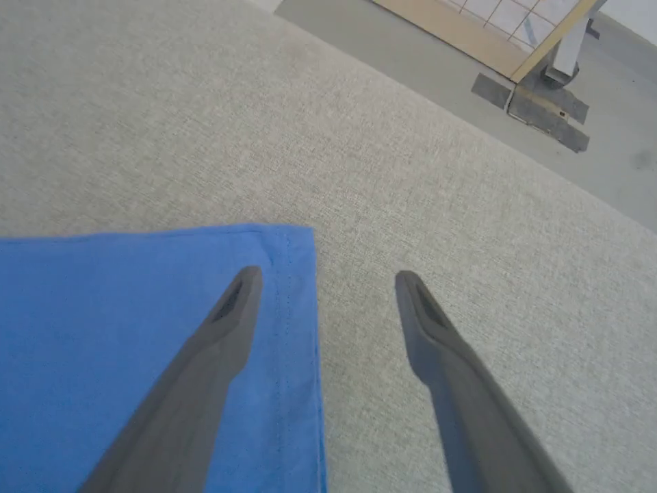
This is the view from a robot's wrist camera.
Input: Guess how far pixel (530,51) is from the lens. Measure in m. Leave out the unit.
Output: 0.587
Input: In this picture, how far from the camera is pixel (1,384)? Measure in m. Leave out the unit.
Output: 0.134
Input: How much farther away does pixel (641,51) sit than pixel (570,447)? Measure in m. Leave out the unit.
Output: 0.486
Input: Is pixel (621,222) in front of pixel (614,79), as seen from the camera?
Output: yep
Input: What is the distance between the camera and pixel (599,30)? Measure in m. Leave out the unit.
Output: 0.663
